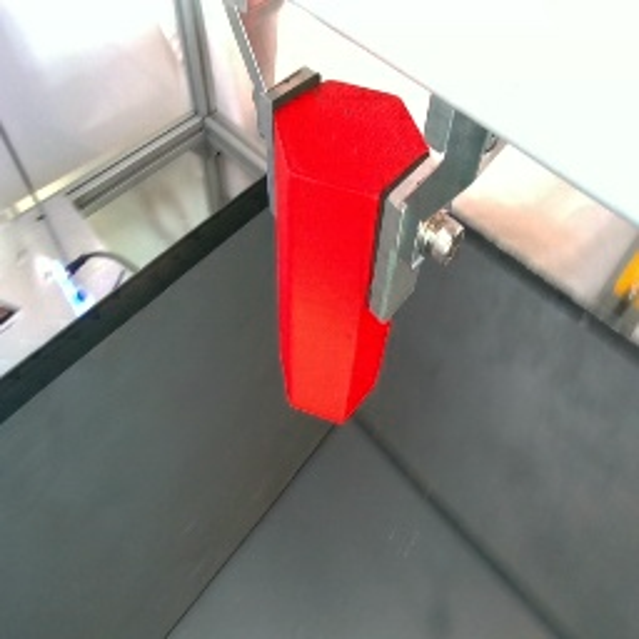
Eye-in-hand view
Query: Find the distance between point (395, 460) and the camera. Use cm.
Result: The depth is 45.8 cm.
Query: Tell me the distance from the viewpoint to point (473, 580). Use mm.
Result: That's 403 mm.
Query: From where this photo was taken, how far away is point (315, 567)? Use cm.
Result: Looks like 40.7 cm.
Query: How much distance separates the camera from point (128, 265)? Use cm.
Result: The depth is 59.5 cm.
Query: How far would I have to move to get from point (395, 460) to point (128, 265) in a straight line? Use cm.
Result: Somewhere around 44.4 cm.
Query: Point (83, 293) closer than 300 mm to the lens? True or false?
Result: false
